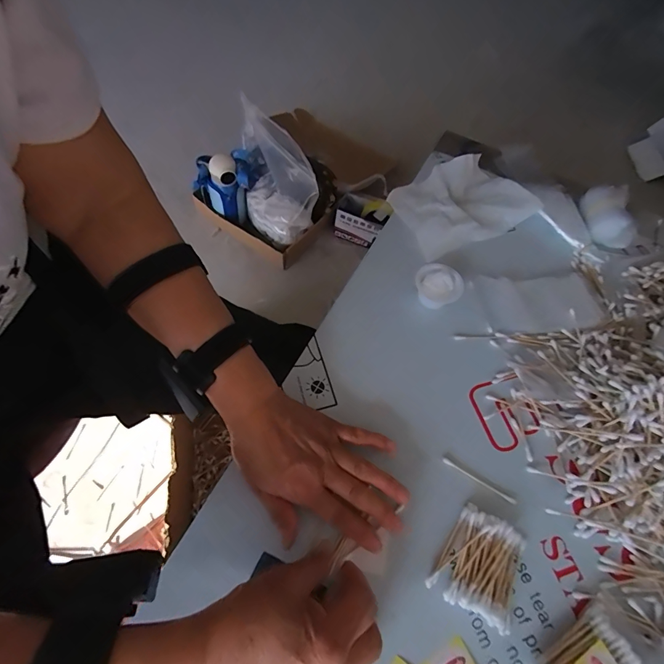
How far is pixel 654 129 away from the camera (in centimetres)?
136.5

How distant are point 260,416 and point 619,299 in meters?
0.448

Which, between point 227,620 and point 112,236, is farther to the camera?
point 112,236

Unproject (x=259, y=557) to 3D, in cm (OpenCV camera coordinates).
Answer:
(-6.0, 18.9, 31.5)

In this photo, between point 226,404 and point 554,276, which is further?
point 554,276

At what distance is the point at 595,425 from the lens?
363 mm

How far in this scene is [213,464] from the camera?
0.748 meters

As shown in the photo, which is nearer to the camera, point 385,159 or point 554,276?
point 554,276

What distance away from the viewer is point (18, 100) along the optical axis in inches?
7.45

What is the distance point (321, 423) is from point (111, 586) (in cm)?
18.5

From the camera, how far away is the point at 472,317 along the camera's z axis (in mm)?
437

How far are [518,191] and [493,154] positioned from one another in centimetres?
9.6

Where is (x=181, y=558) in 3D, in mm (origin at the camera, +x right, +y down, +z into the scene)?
(-123, 185, 307)

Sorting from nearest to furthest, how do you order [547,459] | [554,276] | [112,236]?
[112,236], [547,459], [554,276]

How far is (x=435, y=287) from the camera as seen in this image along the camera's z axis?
424 mm

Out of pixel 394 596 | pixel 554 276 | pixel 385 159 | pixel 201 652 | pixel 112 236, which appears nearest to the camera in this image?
pixel 201 652

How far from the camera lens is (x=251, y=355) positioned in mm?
335

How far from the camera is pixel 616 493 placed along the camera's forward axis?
33.6cm

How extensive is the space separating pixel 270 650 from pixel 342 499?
0.115 metres

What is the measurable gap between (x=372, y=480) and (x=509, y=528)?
4.88 inches

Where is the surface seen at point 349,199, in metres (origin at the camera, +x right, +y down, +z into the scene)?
(0.048, -0.362, 1.033)

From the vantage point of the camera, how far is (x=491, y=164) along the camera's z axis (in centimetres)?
56.7

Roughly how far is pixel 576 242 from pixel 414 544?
0.428 meters
